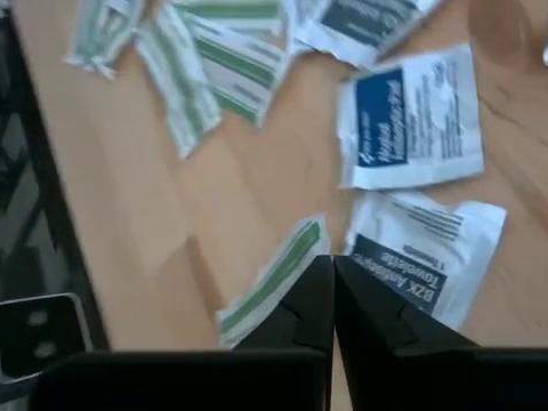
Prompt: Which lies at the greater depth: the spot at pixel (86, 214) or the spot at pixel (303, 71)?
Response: spot at pixel (86, 214)

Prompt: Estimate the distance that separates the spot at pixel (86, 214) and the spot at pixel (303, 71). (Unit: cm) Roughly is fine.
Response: 18

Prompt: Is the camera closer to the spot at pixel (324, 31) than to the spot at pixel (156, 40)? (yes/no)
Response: yes

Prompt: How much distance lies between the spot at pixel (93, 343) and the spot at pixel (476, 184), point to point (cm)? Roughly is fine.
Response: 22

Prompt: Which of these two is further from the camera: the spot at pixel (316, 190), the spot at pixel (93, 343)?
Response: spot at pixel (93, 343)

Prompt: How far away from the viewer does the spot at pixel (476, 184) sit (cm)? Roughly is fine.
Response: 12

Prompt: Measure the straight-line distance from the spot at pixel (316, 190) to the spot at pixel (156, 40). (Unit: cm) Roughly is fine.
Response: 14

